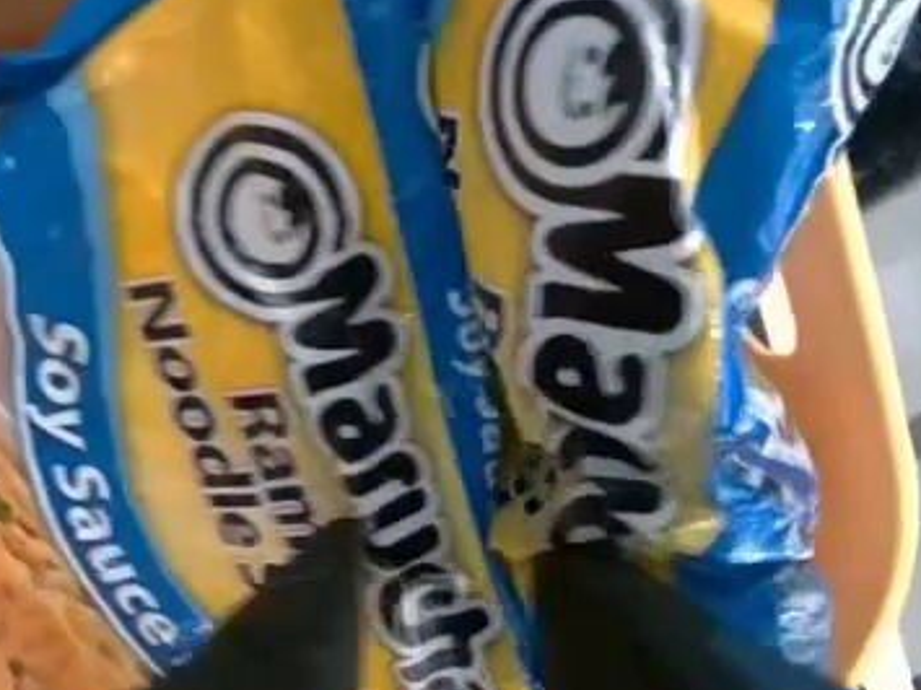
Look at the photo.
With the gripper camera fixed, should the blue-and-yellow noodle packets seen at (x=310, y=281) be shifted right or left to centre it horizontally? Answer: right
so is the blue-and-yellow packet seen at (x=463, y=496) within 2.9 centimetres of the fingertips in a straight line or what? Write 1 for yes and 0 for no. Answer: 1
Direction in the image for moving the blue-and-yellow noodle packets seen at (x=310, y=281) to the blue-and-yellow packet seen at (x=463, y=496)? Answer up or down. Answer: down
